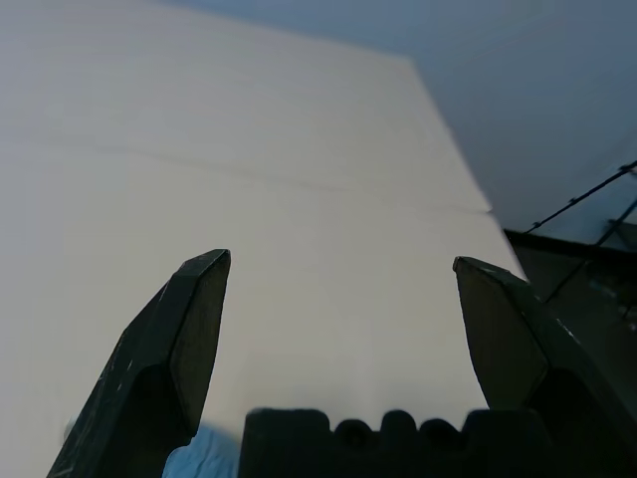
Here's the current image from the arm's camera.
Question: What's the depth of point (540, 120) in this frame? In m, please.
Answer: 1.092

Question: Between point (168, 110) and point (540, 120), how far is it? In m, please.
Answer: 1.045

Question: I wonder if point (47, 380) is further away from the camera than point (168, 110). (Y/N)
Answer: N.

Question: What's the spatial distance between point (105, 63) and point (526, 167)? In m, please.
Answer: 1.168

